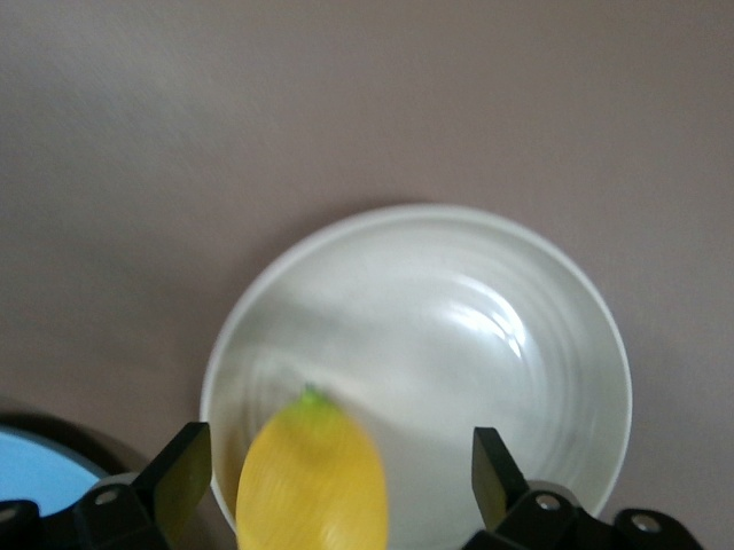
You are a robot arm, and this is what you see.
Measured from the camera, the lemon seen at (313, 480) is 17.0 centimetres away.
The distance between the lens and the blue plate seen at (36, 470) is 20.6 centimetres.
The distance from the camera to the spot at (403, 481) is 22.4 centimetres.
Measured from the camera, the beige-pink plate seen at (459, 321) is 21.3 centimetres away.
The spot at (460, 151) sits 20.9 centimetres from the camera.
